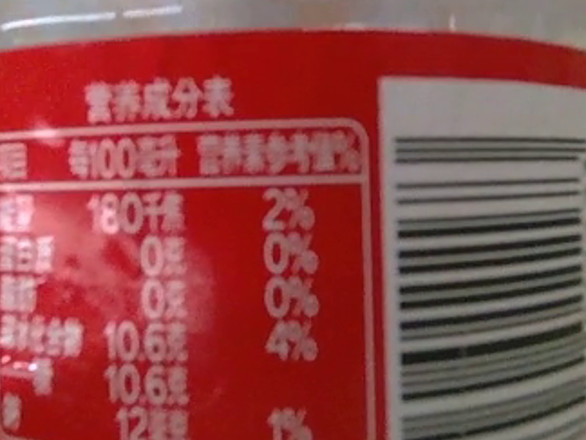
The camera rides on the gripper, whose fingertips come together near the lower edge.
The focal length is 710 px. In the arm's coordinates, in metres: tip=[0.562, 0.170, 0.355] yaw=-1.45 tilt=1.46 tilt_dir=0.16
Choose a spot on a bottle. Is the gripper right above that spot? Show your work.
Bottle: pixel (257, 245)
Going straight down, the gripper lands at: (285, 432)
Error right in the image ≈ 0.015 m (measured in the arm's xy plane; from this camera angle, the point appears left of the landing spot)
Error up in the image ≈ -0.022 m (measured in the arm's xy plane; from this camera angle, the point appears above the landing spot)
Image right, in the arm's axes = (cos(yaw), sin(yaw)) = (cos(-1.45), sin(-1.45)) = (0.121, -0.993)
Image up, in the arm's axes = (-sin(yaw), cos(yaw)) = (0.993, 0.121)
Move = error right × image right + error up × image up = 0.015 × (0.121, -0.993) + (-0.022) × (0.993, 0.121) = (-0.020, -0.018) m
New position = tip + move = (0.562, 0.170) + (-0.020, -0.018) = (0.542, 0.152) m
Length of the move = √((-0.020)² + (-0.018)²) = 0.027 m
Lined up (within 0.02 m)? 0.027 ≥ 0.02, so no
